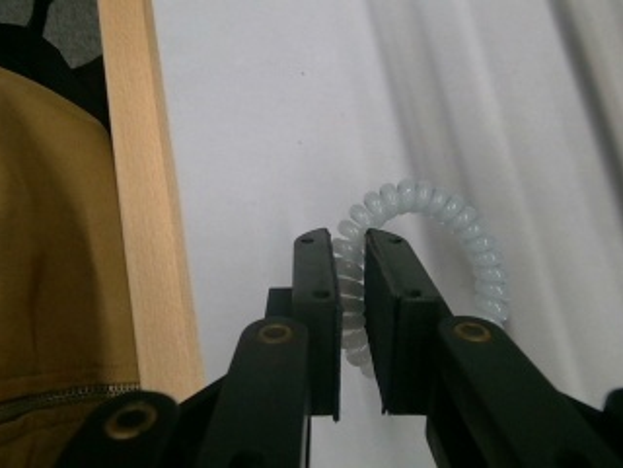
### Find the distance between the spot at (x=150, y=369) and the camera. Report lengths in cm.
16 centimetres.

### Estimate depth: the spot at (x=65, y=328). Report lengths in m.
0.18 metres.

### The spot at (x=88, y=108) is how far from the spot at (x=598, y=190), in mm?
255 millimetres.

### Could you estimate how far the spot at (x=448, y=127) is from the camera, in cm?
16 centimetres.

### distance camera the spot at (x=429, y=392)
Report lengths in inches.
3 inches.

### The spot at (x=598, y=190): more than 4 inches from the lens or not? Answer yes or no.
Yes.

